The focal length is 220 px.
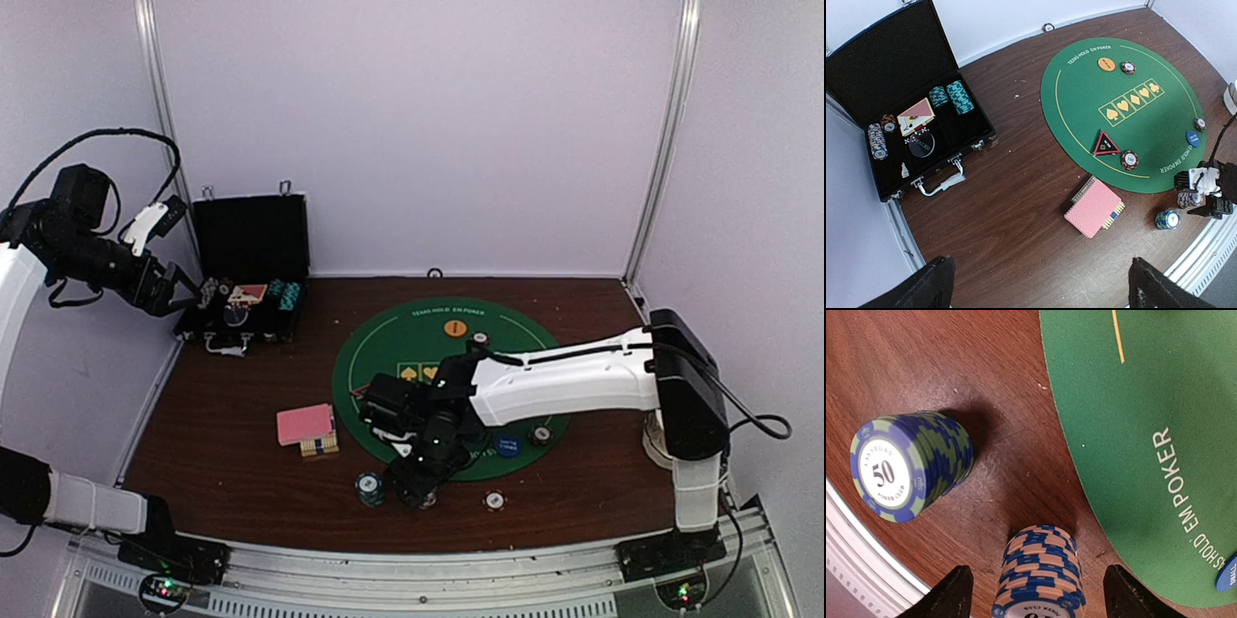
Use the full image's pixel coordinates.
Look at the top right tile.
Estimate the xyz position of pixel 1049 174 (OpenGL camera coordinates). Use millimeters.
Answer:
(26, -29, -437)

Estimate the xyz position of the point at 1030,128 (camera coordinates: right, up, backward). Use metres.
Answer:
(-0.016, 0.070, -0.470)

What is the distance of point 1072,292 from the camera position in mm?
361

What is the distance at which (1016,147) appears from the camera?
0.454 meters

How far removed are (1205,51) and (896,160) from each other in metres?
1.088

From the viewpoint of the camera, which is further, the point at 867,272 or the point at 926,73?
the point at 926,73

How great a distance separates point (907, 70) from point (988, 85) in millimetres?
205

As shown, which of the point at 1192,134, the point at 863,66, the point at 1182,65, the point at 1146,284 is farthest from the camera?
the point at 1182,65

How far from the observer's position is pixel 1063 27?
596 millimetres

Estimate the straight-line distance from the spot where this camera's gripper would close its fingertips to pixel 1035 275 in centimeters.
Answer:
32.3

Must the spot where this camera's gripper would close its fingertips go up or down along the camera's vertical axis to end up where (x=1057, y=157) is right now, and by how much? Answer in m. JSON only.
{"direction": "up", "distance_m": 0.060}

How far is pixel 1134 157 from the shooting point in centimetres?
44.0

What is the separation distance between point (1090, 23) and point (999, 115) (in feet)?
1.526

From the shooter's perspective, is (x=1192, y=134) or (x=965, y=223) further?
(x=1192, y=134)

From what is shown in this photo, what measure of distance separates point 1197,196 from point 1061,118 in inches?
13.99

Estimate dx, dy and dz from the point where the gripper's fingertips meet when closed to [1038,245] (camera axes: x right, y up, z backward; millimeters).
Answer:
(2, -110, -298)

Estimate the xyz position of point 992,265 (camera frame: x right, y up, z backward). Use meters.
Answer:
(-0.086, -0.202, -0.375)

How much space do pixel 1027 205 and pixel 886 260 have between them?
324 millimetres

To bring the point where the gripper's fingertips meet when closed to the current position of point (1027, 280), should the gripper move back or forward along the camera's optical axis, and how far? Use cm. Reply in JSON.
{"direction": "forward", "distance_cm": 27.5}

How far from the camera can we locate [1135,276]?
84mm

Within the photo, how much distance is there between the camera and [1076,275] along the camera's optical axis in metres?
0.373

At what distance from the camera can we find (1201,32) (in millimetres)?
597

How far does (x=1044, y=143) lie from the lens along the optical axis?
0.459 meters

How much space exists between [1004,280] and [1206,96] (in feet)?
2.537

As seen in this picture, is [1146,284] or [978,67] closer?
[1146,284]

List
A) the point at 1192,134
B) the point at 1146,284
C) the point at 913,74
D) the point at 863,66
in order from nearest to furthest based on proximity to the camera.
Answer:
the point at 1146,284
the point at 863,66
the point at 913,74
the point at 1192,134

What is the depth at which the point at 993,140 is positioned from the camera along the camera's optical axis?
1.507ft
